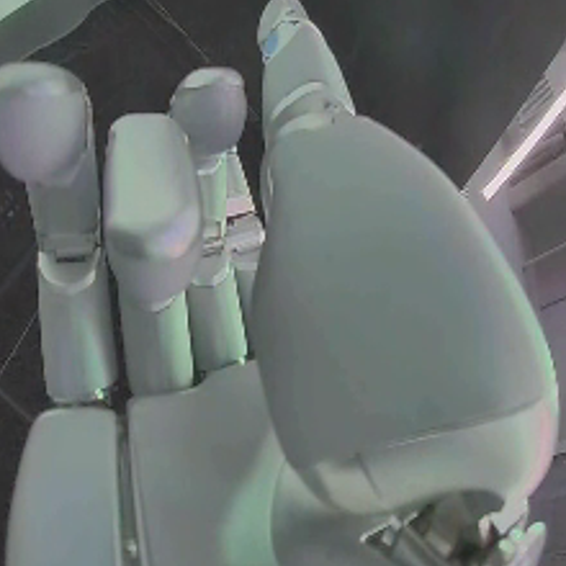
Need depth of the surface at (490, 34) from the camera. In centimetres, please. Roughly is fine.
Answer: 93 cm.
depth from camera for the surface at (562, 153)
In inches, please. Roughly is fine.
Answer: 87 in.
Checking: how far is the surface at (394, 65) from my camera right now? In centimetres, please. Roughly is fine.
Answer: 102 cm.
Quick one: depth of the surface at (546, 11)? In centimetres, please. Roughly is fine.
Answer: 85 cm.
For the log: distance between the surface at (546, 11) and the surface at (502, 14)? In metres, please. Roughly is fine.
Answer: 0.20 m.
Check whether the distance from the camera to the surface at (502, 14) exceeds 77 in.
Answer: No.
